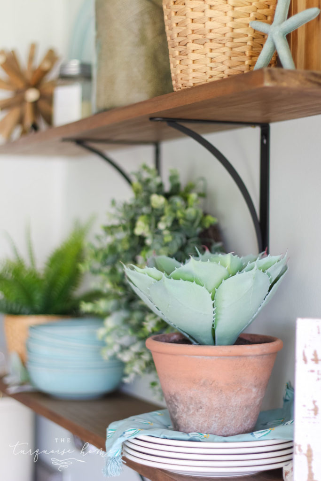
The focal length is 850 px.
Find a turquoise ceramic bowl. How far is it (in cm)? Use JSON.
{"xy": [75, 381], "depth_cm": 164.0}
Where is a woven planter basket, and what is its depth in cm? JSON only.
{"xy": [22, 331], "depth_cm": 180.4}
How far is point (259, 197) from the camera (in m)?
1.366
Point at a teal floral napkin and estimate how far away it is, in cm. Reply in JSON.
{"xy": [166, 430], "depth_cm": 121.2}
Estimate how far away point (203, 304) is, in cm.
116.1
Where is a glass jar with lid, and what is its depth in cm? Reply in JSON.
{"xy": [73, 93], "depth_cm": 176.7}
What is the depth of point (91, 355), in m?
1.644
